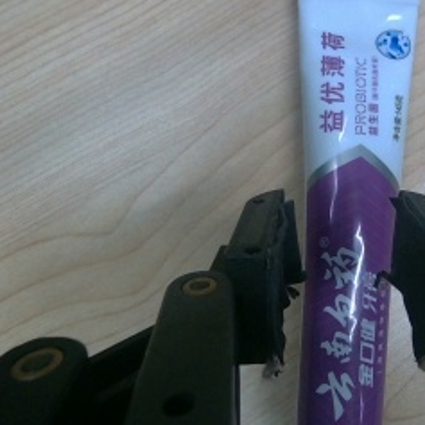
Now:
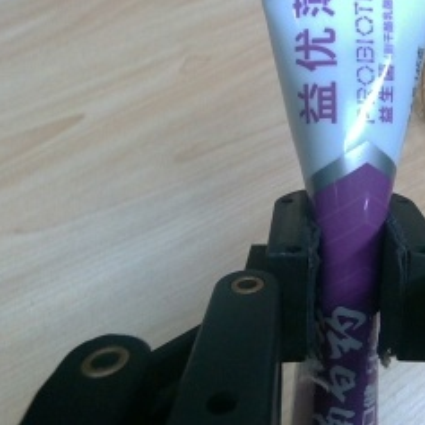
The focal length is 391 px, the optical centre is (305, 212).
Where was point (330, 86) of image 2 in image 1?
moved
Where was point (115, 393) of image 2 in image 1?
on the gripper
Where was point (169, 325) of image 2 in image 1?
[135, 137]
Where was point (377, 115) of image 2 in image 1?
moved
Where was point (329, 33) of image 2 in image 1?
moved
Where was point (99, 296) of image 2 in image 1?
[40, 101]
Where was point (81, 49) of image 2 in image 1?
out of view
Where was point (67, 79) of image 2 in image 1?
out of view
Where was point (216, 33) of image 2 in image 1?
out of view
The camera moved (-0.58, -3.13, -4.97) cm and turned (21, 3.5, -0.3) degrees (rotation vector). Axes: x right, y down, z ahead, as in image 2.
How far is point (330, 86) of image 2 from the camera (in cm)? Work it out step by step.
Match in image 1: it moved, so can't triangulate
Depth by eye ≈ 7.9 cm
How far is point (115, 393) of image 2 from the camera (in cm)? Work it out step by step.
Match in image 1: it moves with the camera, so can't triangulate
Depth by eye ≈ 5.2 cm
